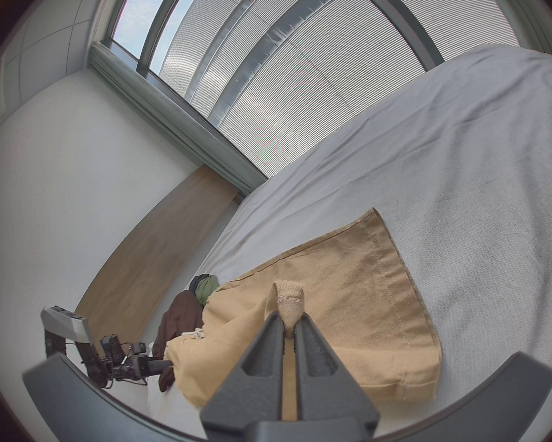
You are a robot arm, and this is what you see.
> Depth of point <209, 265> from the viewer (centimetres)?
78.2
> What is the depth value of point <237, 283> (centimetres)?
41.5
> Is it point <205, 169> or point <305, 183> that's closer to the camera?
point <305, 183>
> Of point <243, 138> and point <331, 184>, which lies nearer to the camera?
point <331, 184>
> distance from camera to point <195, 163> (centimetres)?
136.0
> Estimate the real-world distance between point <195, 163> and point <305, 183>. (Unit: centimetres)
120.9
